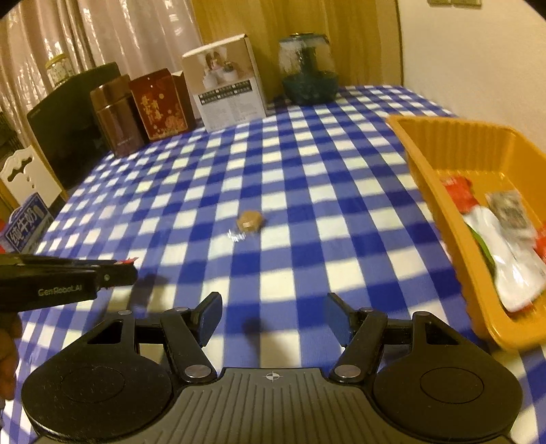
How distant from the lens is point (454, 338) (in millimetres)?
64

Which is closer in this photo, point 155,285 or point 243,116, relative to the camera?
point 155,285

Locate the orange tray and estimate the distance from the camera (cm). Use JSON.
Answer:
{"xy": [440, 191], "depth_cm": 14.9}

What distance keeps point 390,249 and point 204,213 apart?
208 mm

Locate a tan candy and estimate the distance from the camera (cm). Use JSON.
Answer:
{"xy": [248, 220], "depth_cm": 25.2}

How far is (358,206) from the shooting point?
0.825 ft

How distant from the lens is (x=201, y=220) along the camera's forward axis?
290mm

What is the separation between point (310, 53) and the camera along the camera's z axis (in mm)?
417

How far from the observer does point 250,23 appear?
0.44m

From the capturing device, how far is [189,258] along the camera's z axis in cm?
24.8

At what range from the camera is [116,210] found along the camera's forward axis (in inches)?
13.97

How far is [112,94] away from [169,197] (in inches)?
14.35

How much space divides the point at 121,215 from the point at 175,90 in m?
0.31

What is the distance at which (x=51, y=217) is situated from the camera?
2.264ft

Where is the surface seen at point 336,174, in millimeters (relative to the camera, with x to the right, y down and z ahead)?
(81, -73, 298)

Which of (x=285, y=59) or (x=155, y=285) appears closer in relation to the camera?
(x=155, y=285)

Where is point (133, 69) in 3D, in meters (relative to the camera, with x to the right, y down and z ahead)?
(-0.809, -0.979, 1.120)

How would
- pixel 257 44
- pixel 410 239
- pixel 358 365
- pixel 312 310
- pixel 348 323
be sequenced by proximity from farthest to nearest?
pixel 257 44
pixel 410 239
pixel 312 310
pixel 348 323
pixel 358 365

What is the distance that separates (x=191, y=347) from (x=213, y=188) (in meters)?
0.29
